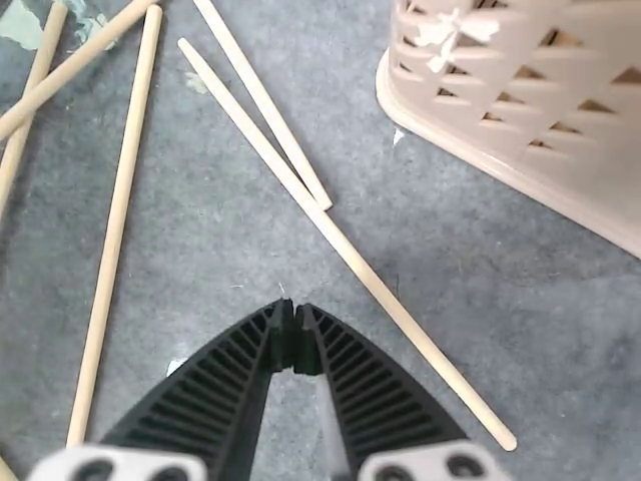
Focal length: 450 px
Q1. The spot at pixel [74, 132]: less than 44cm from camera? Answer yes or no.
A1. yes

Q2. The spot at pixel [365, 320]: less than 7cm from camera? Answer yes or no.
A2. no

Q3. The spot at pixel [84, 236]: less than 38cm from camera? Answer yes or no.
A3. yes

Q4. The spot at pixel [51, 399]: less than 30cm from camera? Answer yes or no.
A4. yes

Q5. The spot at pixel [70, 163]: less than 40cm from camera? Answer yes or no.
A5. yes

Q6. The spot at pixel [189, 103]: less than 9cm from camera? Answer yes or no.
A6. no

